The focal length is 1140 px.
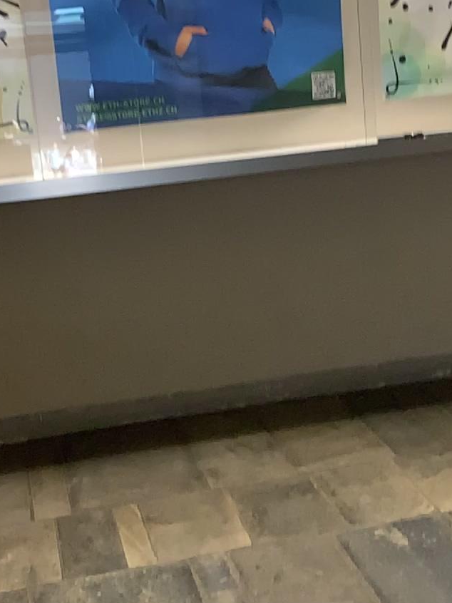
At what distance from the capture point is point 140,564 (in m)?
2.59

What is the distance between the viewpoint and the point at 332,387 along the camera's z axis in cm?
353

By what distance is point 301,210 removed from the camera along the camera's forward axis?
343 centimetres

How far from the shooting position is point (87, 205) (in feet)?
10.8

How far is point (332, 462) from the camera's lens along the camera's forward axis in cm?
303

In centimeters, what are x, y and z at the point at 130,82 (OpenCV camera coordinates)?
(-27, -62, 318)

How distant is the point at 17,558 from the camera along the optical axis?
2650 millimetres

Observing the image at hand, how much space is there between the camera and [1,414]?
11.1 feet

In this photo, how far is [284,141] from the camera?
328 centimetres

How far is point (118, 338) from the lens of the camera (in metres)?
3.40
